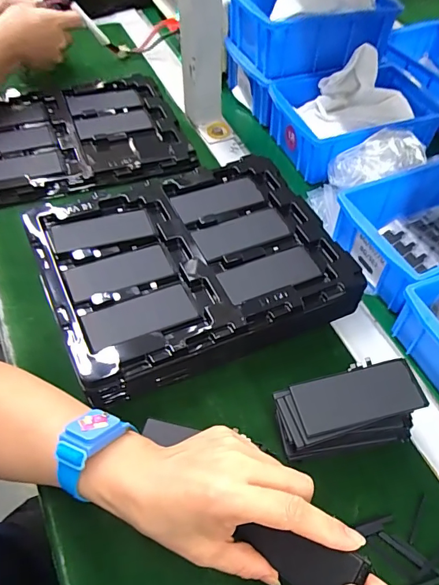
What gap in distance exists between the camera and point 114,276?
0.417 m

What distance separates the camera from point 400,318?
0.415 metres

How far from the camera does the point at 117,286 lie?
16.12 inches

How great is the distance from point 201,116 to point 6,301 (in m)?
0.386

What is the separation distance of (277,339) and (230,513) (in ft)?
0.696

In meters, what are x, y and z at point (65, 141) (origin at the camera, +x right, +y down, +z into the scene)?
(-0.196, -0.184, 0.610)

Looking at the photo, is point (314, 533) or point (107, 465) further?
point (107, 465)

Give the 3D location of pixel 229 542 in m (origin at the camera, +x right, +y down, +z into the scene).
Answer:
(0.006, 0.155, 0.239)

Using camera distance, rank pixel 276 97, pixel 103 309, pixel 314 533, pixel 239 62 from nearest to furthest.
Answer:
1. pixel 314 533
2. pixel 103 309
3. pixel 276 97
4. pixel 239 62

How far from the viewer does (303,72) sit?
624mm

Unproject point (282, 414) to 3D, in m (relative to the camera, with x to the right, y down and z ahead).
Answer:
(0.050, 0.097, 0.319)

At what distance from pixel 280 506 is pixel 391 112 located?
56.9cm

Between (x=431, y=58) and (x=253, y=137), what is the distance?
1.147 feet

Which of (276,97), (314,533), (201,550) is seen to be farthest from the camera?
(276,97)

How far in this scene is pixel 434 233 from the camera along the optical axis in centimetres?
47.9

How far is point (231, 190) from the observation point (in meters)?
0.506

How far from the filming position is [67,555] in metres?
0.287

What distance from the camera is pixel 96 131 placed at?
622 mm

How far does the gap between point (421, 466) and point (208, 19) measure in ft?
2.203

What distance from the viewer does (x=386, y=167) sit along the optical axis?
0.521 metres

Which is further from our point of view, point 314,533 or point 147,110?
point 147,110

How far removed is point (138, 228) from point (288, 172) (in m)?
0.247

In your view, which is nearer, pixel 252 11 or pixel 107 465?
pixel 107 465
